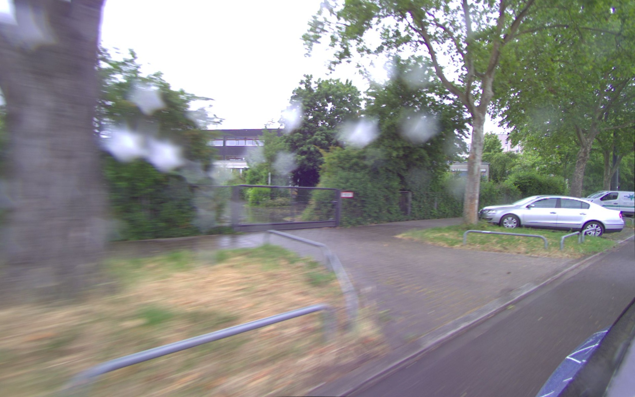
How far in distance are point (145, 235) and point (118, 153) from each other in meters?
1.92

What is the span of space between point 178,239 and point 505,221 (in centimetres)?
1182

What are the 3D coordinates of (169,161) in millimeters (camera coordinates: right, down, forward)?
(-3577, -783, 8143)

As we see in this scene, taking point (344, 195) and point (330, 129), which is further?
point (330, 129)

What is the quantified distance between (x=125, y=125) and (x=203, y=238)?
3209mm

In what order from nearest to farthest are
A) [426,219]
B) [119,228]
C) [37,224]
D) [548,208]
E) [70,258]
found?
[37,224]
[70,258]
[119,228]
[548,208]
[426,219]

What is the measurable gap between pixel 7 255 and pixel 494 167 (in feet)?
137

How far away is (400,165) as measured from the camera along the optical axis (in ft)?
46.7

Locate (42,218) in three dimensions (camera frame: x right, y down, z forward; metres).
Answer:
(-2.69, 0.23, 3.26)

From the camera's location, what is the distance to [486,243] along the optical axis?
867 cm

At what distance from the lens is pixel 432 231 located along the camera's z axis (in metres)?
10.6

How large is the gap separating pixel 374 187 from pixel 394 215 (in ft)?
5.76

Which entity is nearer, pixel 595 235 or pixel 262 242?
pixel 262 242

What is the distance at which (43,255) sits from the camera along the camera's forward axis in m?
3.23

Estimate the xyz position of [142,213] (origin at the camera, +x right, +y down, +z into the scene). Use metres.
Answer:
(-4.01, 0.42, 7.72)

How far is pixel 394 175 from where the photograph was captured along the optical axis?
46.7 ft

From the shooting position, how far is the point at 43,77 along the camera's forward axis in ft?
10.7

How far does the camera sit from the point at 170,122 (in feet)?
26.4

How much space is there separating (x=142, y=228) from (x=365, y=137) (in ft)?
31.2

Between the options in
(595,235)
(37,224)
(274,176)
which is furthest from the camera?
(274,176)

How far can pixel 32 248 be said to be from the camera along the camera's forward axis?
3263 mm

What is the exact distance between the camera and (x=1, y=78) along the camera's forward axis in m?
3.04
